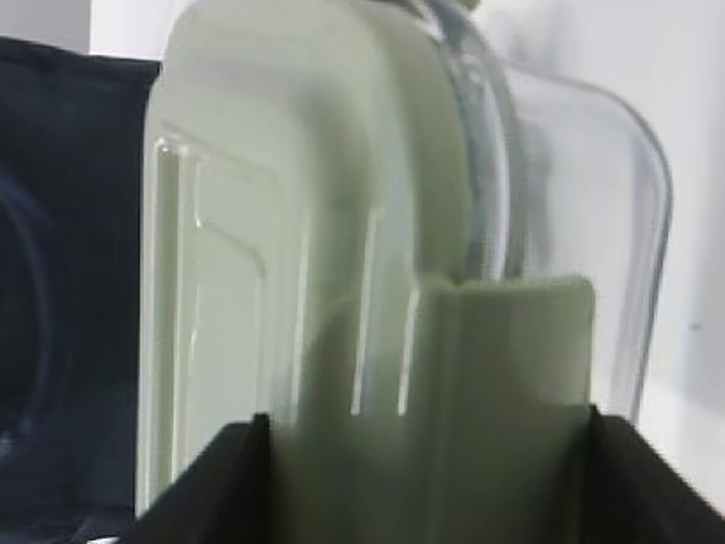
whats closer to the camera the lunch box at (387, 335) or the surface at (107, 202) lunch box at (387, 335)
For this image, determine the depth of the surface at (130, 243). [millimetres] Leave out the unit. 381
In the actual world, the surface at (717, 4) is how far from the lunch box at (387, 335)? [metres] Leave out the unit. 0.149
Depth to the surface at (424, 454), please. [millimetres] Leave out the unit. 91
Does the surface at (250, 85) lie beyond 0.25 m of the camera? Nope
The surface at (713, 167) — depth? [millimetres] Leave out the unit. 200
